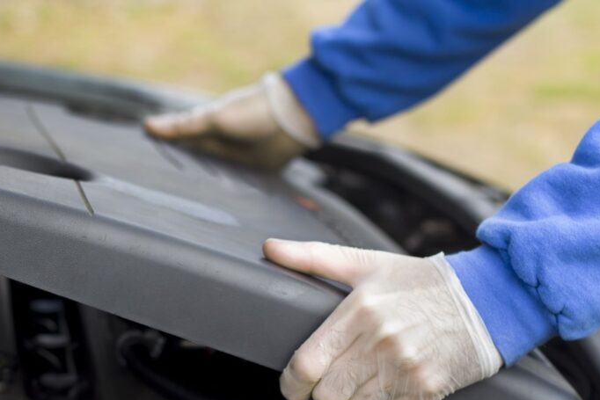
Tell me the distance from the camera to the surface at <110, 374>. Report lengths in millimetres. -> 1263
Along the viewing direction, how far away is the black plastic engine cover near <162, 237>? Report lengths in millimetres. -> 1025
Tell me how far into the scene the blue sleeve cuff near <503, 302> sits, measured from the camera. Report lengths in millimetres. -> 1049
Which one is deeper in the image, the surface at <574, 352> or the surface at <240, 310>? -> surface at <574, 352>
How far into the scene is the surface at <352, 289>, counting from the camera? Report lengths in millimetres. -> 1066
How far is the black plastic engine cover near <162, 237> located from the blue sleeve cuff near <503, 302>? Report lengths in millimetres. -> 243
